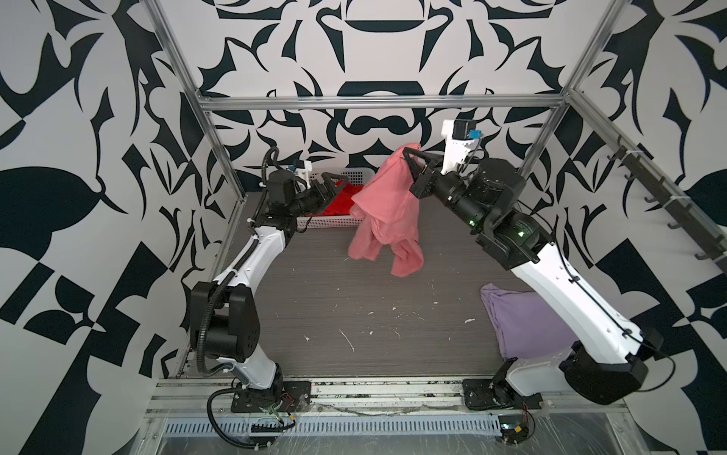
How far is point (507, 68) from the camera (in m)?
0.890
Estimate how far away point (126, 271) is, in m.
0.678
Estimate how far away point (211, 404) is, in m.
0.679
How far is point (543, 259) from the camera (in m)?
0.426
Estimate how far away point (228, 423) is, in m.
0.716
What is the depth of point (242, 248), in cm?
55.2
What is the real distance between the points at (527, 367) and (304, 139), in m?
0.973
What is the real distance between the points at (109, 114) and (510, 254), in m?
0.862
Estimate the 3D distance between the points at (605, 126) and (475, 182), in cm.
62.7
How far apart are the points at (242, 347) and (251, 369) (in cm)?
11.4
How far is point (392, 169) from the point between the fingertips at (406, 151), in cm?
5.0
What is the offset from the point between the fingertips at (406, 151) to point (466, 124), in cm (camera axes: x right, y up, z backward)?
7.9, 1.4, 11.5
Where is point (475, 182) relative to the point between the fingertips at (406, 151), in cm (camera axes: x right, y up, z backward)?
8.5, -8.2, 13.8
